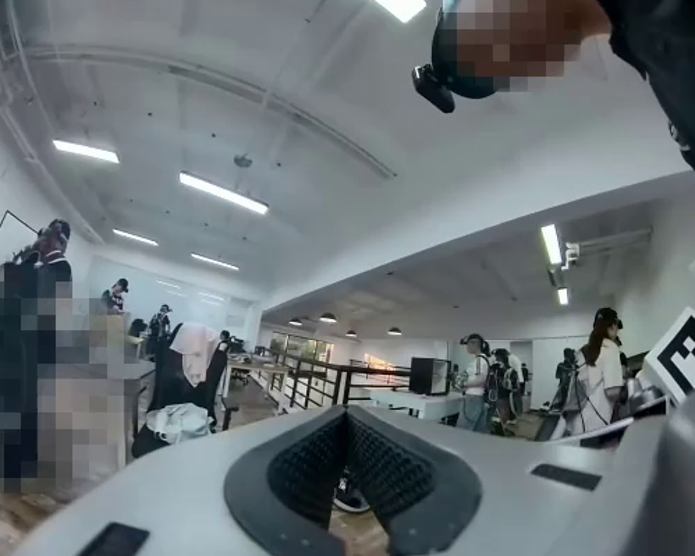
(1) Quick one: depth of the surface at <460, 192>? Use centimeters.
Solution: About 178.5 centimeters
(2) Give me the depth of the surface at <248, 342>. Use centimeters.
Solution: About 526.0 centimeters
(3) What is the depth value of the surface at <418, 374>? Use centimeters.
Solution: About 252.3 centimeters
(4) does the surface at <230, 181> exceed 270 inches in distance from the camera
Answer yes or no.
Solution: No
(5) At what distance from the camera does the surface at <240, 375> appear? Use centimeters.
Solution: About 496.2 centimeters
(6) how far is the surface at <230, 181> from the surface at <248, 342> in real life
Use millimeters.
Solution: About 4042 millimeters
